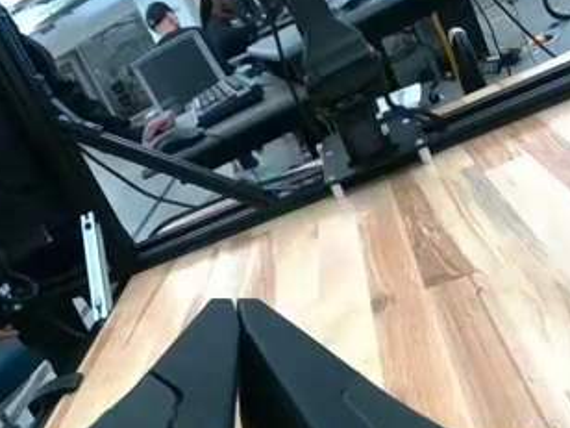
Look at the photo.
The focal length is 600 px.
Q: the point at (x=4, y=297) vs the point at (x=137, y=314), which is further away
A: the point at (x=4, y=297)
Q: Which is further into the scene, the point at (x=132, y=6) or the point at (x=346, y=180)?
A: the point at (x=132, y=6)
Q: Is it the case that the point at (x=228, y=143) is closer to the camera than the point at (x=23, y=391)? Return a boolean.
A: true
